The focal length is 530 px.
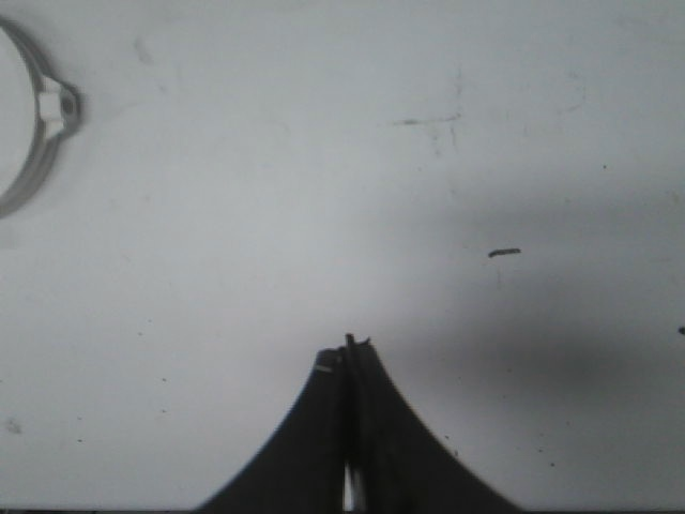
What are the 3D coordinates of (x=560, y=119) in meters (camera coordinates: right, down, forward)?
(0.109, -0.062, 0.261)

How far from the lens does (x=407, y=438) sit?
0.078 m

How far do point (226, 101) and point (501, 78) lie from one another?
14.2 centimetres

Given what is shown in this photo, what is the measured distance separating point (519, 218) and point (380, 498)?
223 millimetres

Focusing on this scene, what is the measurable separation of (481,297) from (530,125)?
0.089 metres

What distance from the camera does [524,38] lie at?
0.859ft

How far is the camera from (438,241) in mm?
271

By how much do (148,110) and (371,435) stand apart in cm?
25.5

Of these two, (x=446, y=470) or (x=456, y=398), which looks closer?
(x=446, y=470)

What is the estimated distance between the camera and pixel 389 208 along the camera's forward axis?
0.898ft

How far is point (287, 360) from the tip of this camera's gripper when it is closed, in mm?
172

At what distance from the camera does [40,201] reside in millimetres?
296

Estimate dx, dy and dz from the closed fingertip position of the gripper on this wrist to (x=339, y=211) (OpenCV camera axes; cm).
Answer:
(-0.3, -4.9, 16.0)

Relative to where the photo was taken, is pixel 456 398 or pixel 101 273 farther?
pixel 101 273

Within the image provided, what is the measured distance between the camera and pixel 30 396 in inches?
11.83

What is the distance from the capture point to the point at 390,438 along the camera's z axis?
0.078 meters

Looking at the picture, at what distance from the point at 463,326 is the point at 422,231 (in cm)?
5.3

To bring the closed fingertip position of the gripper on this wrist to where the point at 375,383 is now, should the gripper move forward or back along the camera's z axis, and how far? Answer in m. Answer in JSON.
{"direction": "back", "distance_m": 0.022}

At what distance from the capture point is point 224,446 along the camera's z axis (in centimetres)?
28.8

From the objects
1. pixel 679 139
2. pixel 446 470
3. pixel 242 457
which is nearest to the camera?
pixel 446 470

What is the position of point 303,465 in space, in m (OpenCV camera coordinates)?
(-0.005, 0.030, 0.071)

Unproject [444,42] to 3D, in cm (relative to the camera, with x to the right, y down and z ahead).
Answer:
(5.3, -10.2, 26.7)

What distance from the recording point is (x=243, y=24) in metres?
0.278

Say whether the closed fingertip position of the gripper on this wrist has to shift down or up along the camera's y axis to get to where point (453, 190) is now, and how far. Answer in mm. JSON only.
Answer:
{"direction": "up", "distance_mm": 60}

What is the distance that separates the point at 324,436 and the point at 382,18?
9.46 inches

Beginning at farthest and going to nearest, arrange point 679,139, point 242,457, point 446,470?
point 242,457, point 679,139, point 446,470
